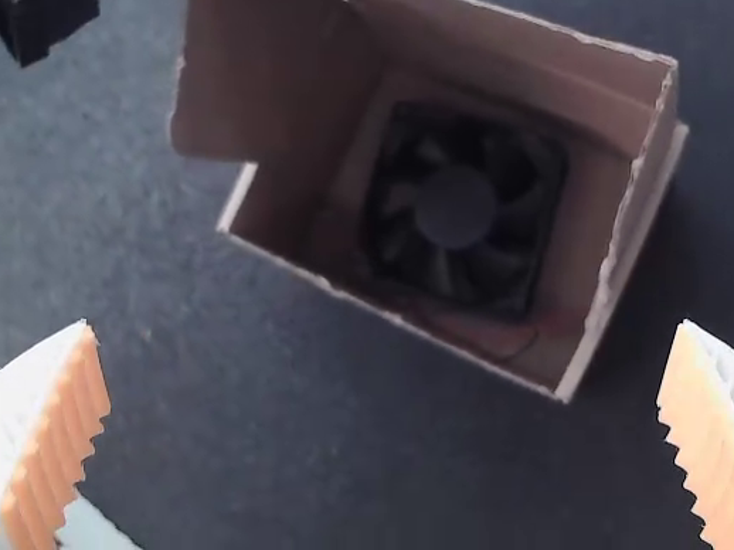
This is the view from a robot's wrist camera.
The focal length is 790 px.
Can you tell how far the fan is from the camera? Roughly is fine. Don't use digits. Answer: Fifteen inches.
Can you tell how far the box is from the camera? Roughly is fine. Don't use digits. Answer: Thirteen inches.
the fan how wide
Roughly is fine. Don't use digits. Answer: Four inches.
